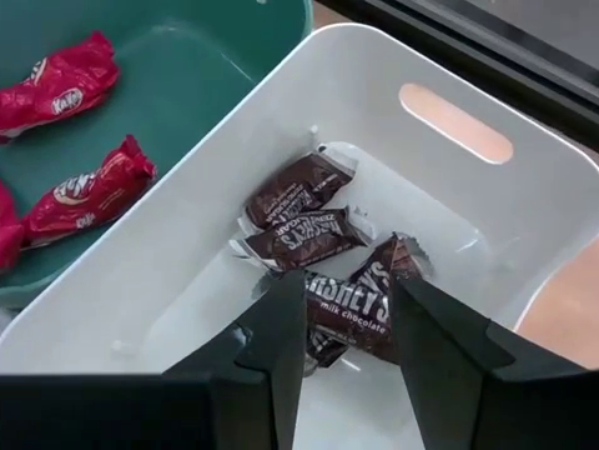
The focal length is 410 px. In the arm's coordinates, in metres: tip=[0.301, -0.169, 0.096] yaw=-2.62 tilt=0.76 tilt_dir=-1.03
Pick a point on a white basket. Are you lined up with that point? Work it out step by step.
White basket: at (502, 219)
Going straight down, the gripper lands at: (344, 333)
Gap right in the image ≈ 0.078 m
Gap up in the image ≈ 0.053 m
Image right, in the arm's axes = (cos(yaw), sin(yaw)) = (cos(-2.62), sin(-2.62)) = (-0.867, -0.498)
Image up, in the arm's axes = (-sin(yaw), cos(yaw)) = (0.498, -0.867)
Move = gap right × image right + gap up × image up = 0.078 × (-0.867, -0.498) + 0.053 × (0.498, -0.867) = (-0.041, -0.085) m
New position = tip + move = (0.301, -0.169) + (-0.041, -0.085) = (0.260, -0.254) m
Distance to move = √((-0.041)² + (-0.085)²) = 0.094 m
Lined up (within 0.02 m)? 0.094 ≥ 0.02, so no
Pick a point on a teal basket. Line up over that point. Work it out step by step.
Teal basket: at (200, 48)
Going straight down, the gripper lands at: (344, 333)
Gap right in the image ≈ -0.089 m
Gap up in the image ≈ 0.180 m
Image right, in the arm's axes = (cos(yaw), sin(yaw)) = (cos(-2.62), sin(-2.62)) = (-0.867, -0.498)
Image up, in the arm's axes = (-sin(yaw), cos(yaw)) = (0.498, -0.867)
Move = gap right × image right + gap up × image up = -0.089 × (-0.867, -0.498) + 0.180 × (0.498, -0.867) = (0.167, -0.112) m
New position = tip + move = (0.301, -0.169) + (0.167, -0.112) = (0.468, -0.281) m
Distance to move = √(0.167² + (-0.112)²) = 0.201 m
Lined up already (within 0.02 m)? 0.201 ≥ 0.02, so no
